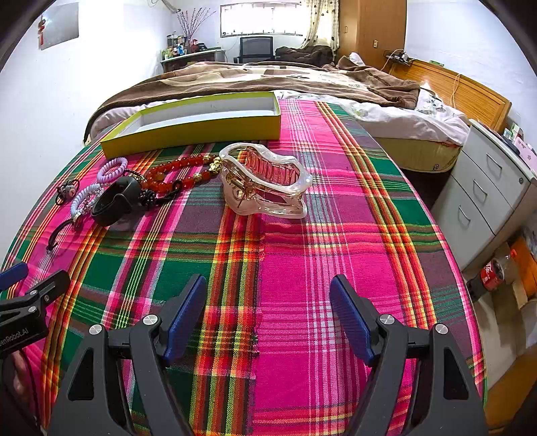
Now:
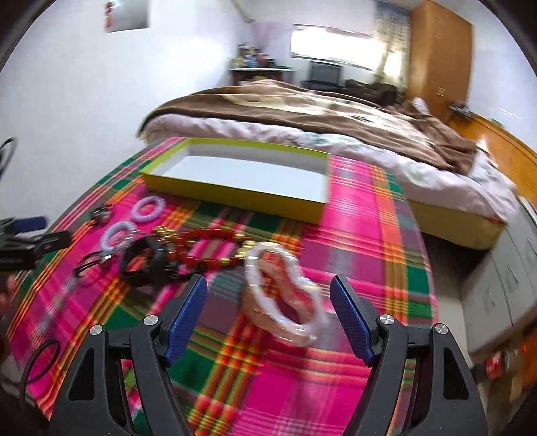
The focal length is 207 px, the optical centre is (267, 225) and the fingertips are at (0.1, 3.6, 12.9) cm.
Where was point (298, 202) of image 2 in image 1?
[254, 120]
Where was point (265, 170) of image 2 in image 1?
[216, 116]
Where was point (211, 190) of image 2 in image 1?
[171, 132]
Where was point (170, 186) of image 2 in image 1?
[130, 146]
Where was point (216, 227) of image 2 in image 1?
[183, 158]
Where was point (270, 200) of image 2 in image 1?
[227, 125]
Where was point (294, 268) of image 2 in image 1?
[266, 151]
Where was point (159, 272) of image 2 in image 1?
[135, 197]
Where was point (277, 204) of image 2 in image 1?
[234, 129]
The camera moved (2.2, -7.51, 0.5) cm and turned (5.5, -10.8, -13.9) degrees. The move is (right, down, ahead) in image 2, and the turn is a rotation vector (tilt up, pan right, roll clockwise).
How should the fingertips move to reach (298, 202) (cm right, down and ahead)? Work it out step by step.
Same point in image 1: (254, 120)
Lens distortion: too large to triangulate
Depth by eye: about 23.3 cm
Right of the camera = (x - centre x) * depth / focal length = (298 - 267) * 23.3 / 207 = 3.5 cm
Down from the camera = (y - centre y) * depth / focal length = (202 - 225) * 23.3 / 207 = -2.6 cm
Offset = (right, down, depth) - fingertips = (3.5, -2.6, 23.3) - (0.1, 3.6, 12.9) = (3.4, -6.2, 10.4) cm
Is that point where the fingertips would close? no
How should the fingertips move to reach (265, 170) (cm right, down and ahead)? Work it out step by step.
Same point in image 1: (216, 116)
Lens distortion: too large to triangulate
Depth by eye: about 34.0 cm
Right of the camera: about -0.3 cm
Down from the camera: about -9.2 cm
Offset = (right, down, depth) - fingertips = (-0.3, -9.2, 34.0) - (0.1, 3.6, 12.9) = (-0.4, -12.8, 21.1) cm
Is that point where the fingertips would close? no
